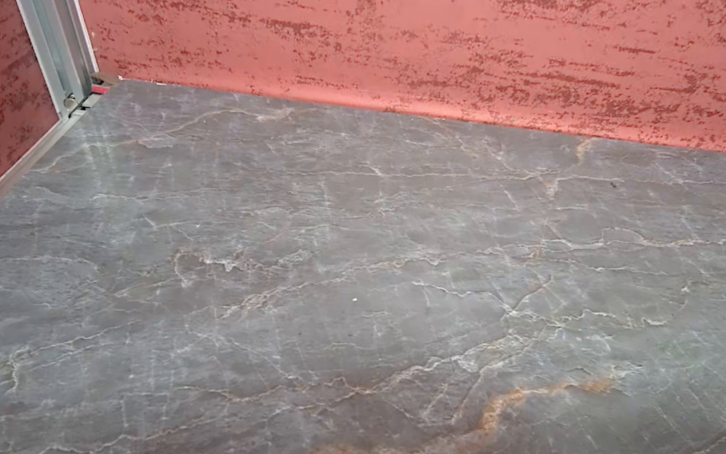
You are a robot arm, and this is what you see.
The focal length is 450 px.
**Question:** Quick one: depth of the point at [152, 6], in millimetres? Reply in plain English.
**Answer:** The point at [152, 6] is at a depth of 408 millimetres.

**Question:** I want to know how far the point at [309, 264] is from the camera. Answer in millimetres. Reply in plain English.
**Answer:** In camera coordinates, the point at [309, 264] has a depth of 272 millimetres.

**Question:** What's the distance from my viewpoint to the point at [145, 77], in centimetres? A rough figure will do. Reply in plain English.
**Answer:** The point at [145, 77] appears at a camera distance of 45 centimetres.

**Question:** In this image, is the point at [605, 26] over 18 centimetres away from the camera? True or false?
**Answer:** true

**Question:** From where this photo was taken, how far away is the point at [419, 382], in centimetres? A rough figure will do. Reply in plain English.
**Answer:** Seen from the camera, the point at [419, 382] lies at a depth of 22 centimetres.

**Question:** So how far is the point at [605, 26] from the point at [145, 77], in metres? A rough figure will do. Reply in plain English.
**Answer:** The distance of the point at [605, 26] from the point at [145, 77] is about 0.43 metres.

